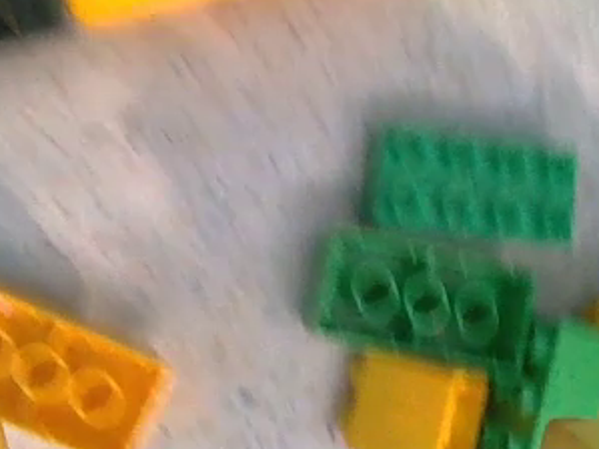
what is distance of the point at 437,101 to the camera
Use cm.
About 25.8 cm from the camera.
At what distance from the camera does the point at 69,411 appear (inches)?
About 8.4 in.
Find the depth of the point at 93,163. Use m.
It's roughly 0.236 m from the lens.
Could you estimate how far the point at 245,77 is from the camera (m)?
Approximately 0.245 m.
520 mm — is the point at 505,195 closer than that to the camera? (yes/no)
Yes.
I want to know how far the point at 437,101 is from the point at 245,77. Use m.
0.064 m
